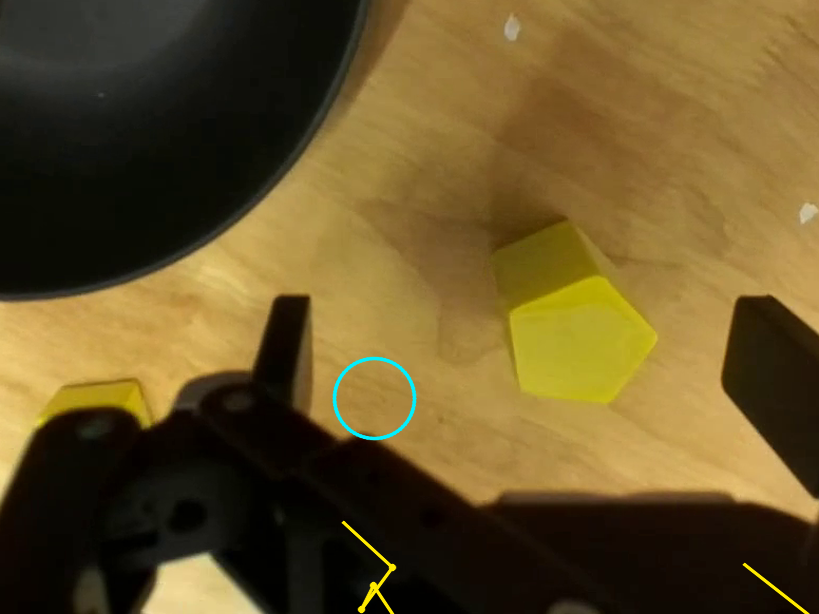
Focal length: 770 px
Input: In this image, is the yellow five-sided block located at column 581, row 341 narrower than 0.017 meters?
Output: No.
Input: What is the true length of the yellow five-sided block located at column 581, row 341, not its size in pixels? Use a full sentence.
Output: Taking its longest dimension, the yellow five-sided block located at column 581, row 341 measures about 0.052 meters.
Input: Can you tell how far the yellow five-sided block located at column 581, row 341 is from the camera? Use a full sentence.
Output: The distance between the lens and the yellow five-sided block located at column 581, row 341 is 0.201 meters.
